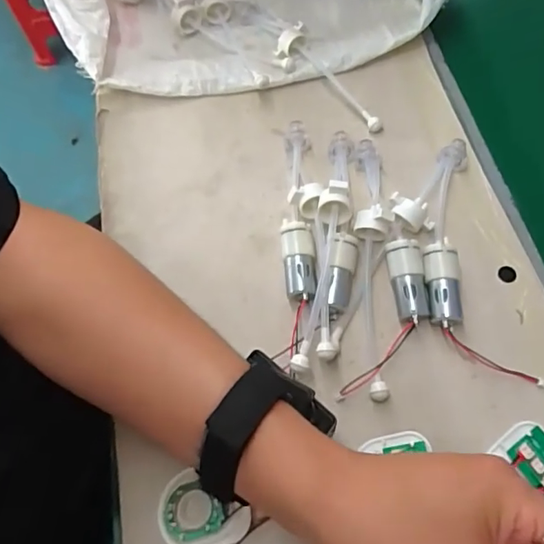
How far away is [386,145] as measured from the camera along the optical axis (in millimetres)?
443

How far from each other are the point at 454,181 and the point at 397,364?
6.39 inches

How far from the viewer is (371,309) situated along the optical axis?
1.305 ft

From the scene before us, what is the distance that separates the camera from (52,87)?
1.80 metres

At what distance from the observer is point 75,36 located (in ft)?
1.55

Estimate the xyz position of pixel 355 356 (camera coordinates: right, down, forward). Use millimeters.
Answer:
(63, 61, 377)

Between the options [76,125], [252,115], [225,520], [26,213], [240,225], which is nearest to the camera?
[26,213]

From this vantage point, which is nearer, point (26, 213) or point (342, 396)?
point (26, 213)

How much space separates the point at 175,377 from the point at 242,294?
14.6 cm

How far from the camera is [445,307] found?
359 millimetres

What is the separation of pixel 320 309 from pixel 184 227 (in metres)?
0.14

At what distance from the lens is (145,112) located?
1.634 ft

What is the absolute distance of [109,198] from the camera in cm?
45.5

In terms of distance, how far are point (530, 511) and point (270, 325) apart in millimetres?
212

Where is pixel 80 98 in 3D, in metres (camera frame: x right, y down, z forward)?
(-0.668, -0.614, 1.768)

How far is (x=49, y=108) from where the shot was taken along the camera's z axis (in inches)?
72.54

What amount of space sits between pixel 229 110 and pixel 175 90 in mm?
55

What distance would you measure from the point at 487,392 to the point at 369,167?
0.20 m

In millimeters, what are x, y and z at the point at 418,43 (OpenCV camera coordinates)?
(145, -227, 460)

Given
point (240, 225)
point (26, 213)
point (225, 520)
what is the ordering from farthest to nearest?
point (240, 225)
point (225, 520)
point (26, 213)

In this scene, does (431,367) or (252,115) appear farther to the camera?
(252,115)

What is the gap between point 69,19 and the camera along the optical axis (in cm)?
46.9

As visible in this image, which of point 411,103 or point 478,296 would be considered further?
point 411,103
